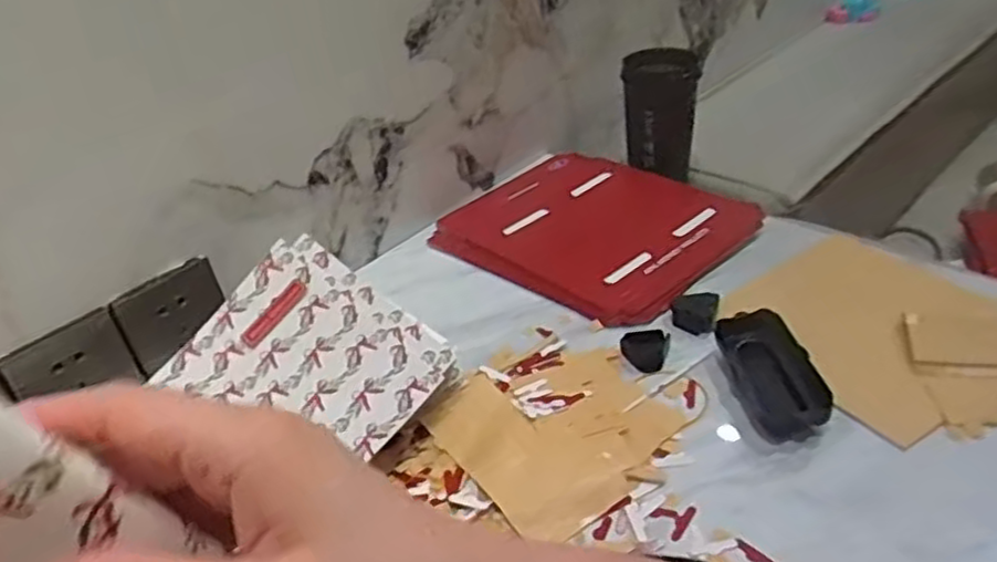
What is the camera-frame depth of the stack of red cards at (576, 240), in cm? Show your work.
Opposite edges: (428, 242), (763, 213)
Actual size parallel to the image plane: about 33.3 cm
Apparent size = sqrt((763 - 428)^2 + (242 - 213)^2) = 336 px
Focal length: about 790 px
Depth = focal length * actual size / apparent size = 790 * 33.3 / 336 = 78.3 cm
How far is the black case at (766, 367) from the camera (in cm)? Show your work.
Opposite edges: (735, 314), (808, 435)
Actual size parallel to the image plane: about 10.4 cm
Apparent size = sqrt((808 - 735)^2 + (435 - 314)^2) = 141 px
Depth = focal length * actual size / apparent size = 790 * 10.4 / 141 = 58.3 cm
